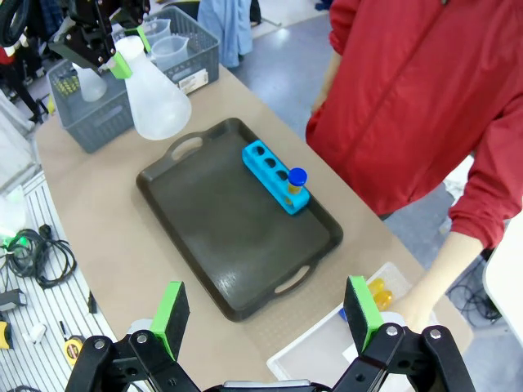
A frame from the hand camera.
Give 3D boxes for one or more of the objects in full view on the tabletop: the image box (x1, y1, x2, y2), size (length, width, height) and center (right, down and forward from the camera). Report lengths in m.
1. dark brown tray: [136, 118, 342, 321], [0.419, 0.286, 0.016], [-0.064, 0.020, 0.620] m

